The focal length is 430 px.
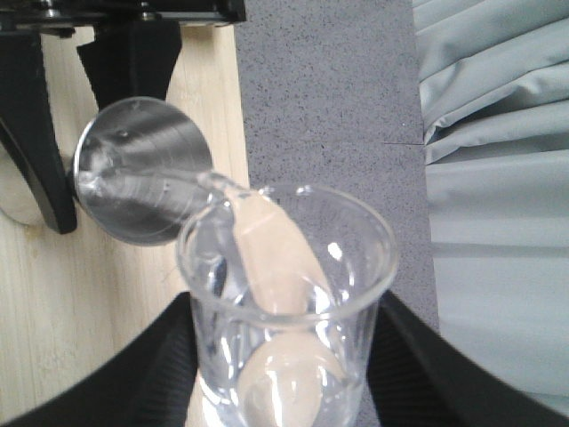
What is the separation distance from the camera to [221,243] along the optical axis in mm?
123

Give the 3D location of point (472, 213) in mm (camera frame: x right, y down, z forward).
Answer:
(238, 12, 563)

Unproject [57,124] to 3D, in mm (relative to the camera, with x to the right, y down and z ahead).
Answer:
(-126, -44, 240)

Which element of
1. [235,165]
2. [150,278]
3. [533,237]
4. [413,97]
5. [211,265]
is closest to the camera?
[211,265]

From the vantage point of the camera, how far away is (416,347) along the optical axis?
0.280 ft

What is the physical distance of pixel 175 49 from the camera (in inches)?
6.38

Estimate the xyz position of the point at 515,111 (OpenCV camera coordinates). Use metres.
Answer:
(0.256, -0.104, 0.494)

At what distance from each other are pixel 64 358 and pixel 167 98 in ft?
0.548

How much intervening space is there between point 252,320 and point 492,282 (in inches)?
21.05

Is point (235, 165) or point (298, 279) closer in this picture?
point (298, 279)

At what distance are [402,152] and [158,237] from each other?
0.446 metres

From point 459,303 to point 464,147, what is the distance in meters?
0.205

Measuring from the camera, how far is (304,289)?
0.126 meters

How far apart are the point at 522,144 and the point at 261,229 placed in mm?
463

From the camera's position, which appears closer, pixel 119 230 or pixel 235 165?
pixel 119 230

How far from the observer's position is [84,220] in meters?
0.249

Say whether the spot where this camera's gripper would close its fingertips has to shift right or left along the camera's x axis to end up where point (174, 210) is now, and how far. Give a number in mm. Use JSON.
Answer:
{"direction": "left", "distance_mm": 40}

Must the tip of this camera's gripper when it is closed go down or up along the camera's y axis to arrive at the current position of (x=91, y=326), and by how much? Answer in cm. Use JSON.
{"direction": "down", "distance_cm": 3.7}

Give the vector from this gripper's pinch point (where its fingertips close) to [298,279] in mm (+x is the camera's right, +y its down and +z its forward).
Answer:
(2, -10, 8)

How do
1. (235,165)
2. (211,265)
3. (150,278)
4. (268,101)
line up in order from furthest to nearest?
1. (268,101)
2. (235,165)
3. (150,278)
4. (211,265)

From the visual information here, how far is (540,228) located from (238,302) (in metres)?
0.501

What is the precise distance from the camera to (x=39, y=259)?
0.230m

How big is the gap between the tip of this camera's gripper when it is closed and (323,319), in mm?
9

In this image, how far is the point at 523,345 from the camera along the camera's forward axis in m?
0.514

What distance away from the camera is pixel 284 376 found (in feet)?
0.400

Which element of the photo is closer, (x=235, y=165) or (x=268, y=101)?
(x=235, y=165)

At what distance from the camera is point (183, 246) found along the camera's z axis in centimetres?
11.5
